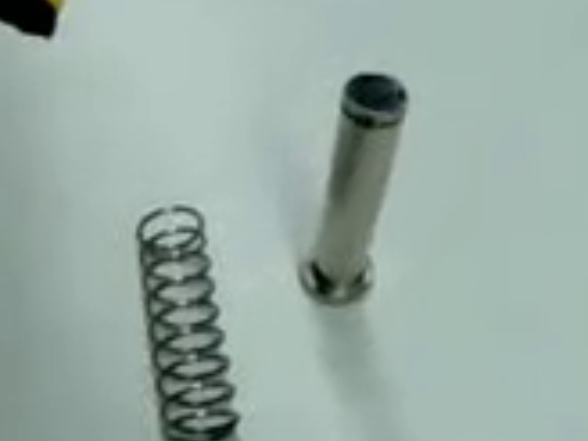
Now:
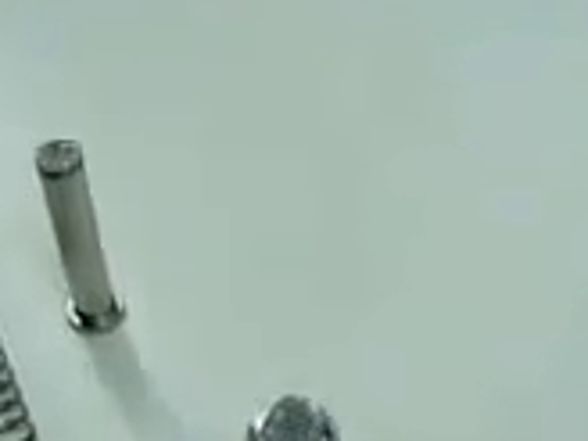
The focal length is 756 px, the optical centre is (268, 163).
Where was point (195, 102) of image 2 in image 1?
[480, 31]
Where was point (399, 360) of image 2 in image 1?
out of view
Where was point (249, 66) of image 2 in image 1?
[543, 4]
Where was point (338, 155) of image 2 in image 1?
out of view
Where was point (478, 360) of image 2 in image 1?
out of view
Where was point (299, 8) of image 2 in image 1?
out of view
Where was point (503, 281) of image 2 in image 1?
out of view
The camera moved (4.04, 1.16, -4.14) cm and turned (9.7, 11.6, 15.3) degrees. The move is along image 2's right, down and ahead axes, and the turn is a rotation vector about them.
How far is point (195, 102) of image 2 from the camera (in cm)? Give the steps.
Same point in image 1: (480, 31)
Lens distortion: too large to triangulate
Depth ~ 29.3 cm
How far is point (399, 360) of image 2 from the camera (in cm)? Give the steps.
Same point in image 1: out of view, so can't triangulate
Depth ~ 19.5 cm
